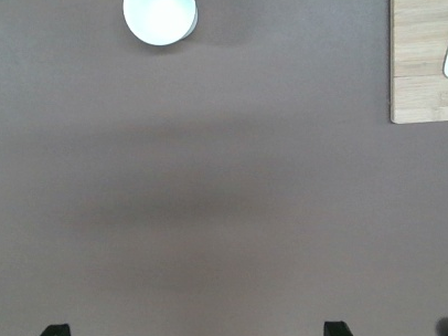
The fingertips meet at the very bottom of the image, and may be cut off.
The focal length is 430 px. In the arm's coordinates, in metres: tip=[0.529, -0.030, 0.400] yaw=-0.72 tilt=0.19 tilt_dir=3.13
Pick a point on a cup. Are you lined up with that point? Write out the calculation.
Cup: pixel (160, 11)
Going straight down, the gripper lands at: (258, 146)
Error right in the image ≈ -0.109 m
Error up in the image ≈ 0.161 m
Image right, in the arm's axes = (cos(yaw), sin(yaw)) = (cos(-0.72), sin(-0.72)) = (0.752, -0.659)
Image up, in the arm's axes = (-sin(yaw), cos(yaw)) = (0.659, 0.752)
Move = error right * image right + error up * image up = -0.109 * (0.752, -0.659) + 0.161 * (0.659, 0.752) = (0.024, 0.193) m
Goal = tip + move = (0.529, -0.030) + (0.024, 0.193) = (0.553, 0.163) m
Length of the move = sqrt(0.024^2 + 0.193^2) = 0.194 m
Lined up (within 0.02 m)? 0.194 >= 0.02, so no
